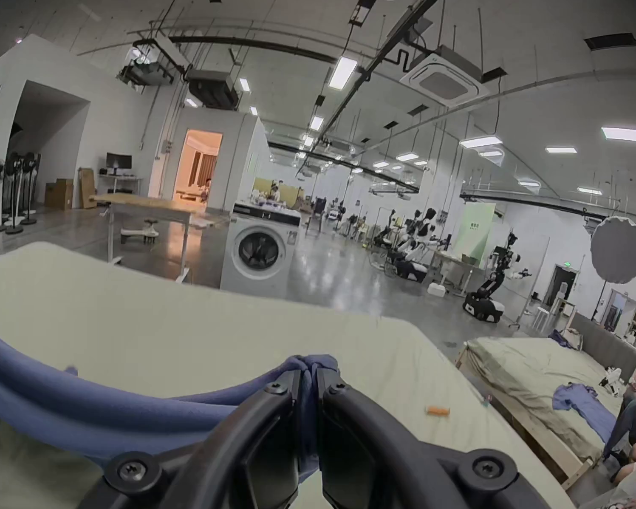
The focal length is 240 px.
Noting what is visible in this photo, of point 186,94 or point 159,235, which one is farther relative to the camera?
point 186,94

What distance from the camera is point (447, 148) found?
6155mm

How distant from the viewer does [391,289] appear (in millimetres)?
3808

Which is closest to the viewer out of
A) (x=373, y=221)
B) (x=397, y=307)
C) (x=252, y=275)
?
(x=252, y=275)

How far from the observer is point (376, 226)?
320.18 inches

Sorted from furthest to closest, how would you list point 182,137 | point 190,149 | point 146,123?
point 190,149
point 182,137
point 146,123

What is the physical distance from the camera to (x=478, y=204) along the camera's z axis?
465.0 cm

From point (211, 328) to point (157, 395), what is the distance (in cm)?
28.9

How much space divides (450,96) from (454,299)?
3.625 m

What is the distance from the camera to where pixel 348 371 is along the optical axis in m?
0.605

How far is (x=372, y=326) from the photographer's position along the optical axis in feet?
3.045

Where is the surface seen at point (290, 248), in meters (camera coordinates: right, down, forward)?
(-0.235, -0.053, 2.046)

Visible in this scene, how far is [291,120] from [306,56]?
200.40 inches

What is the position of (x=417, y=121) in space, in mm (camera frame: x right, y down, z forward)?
(3695, -4993, 7708)

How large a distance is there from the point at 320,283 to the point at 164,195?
572.1 centimetres

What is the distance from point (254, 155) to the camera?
690.1cm

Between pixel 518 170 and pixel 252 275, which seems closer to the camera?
pixel 252 275

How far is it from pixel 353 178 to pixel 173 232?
6231 millimetres

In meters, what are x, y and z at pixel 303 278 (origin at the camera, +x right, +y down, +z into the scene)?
(-0.192, 0.319, 3.199)

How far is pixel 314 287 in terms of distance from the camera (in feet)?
9.570

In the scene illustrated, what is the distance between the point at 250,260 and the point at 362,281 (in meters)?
2.188

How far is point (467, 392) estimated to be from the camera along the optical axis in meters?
0.598
